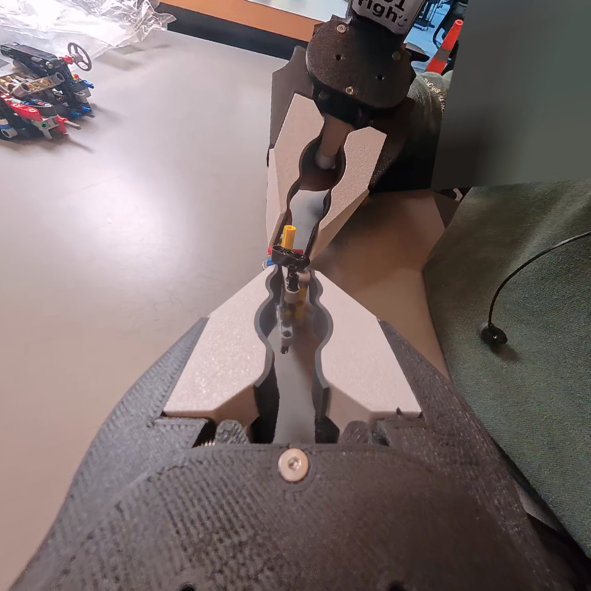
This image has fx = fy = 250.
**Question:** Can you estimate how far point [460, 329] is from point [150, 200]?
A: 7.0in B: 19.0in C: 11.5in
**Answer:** C: 11.5in

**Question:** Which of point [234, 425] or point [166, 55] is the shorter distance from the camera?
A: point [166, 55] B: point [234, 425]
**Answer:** B: point [234, 425]

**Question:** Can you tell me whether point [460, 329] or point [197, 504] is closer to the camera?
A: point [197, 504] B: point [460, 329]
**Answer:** A: point [197, 504]

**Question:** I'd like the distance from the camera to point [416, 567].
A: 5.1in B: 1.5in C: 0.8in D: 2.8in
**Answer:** B: 1.5in

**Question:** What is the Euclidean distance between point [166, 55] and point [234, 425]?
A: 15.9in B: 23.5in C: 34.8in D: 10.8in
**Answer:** B: 23.5in

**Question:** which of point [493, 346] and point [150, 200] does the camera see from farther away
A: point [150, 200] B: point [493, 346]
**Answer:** A: point [150, 200]

